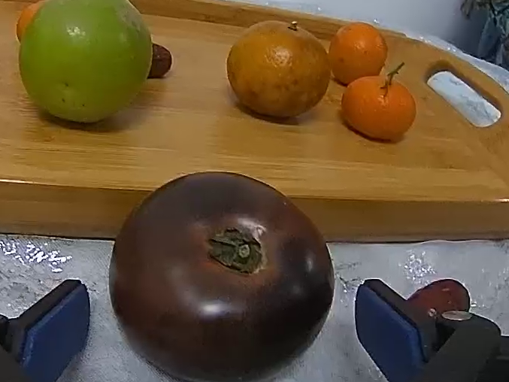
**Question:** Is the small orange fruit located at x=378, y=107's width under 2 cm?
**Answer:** no

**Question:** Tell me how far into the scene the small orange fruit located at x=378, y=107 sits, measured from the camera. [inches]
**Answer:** 11.3 in

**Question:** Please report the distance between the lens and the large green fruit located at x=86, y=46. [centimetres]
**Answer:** 21.7 cm

